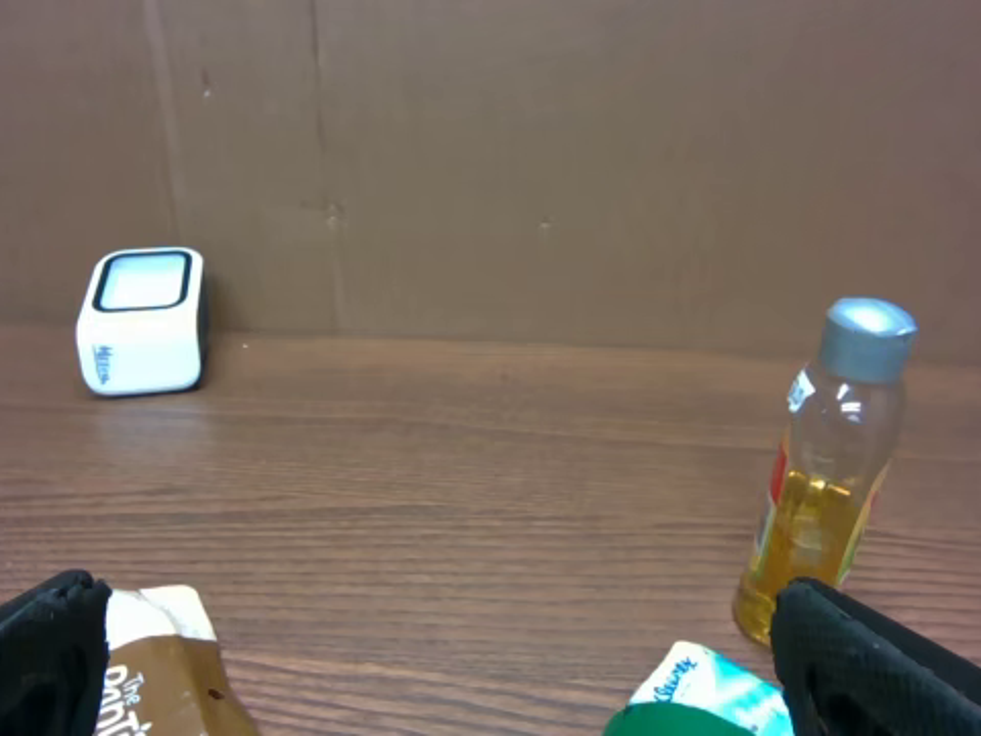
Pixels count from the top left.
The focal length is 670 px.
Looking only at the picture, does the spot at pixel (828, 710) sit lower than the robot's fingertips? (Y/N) Y
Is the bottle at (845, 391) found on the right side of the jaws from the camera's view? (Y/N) Y
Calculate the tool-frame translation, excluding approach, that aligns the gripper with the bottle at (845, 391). right by 15.5 centimeters / down by 4.8 centimeters
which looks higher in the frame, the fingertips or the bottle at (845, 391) the bottle at (845, 391)
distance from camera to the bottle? 26.4 centimeters
